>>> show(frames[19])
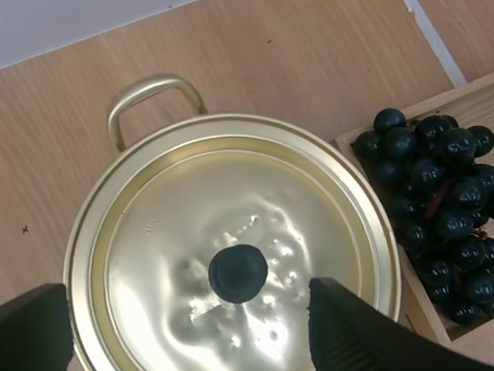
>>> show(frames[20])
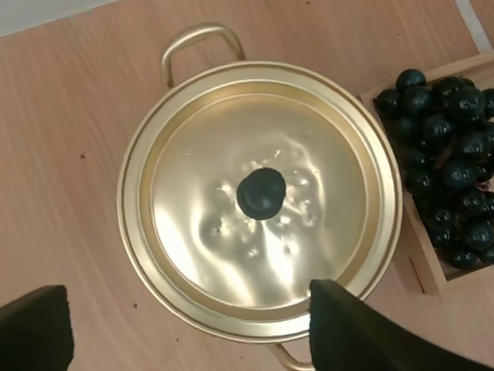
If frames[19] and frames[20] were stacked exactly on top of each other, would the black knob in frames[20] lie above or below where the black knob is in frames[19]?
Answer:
Above
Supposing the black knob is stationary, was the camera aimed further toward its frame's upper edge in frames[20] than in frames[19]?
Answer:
No
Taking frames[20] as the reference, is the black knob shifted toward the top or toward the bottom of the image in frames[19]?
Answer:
Toward the bottom
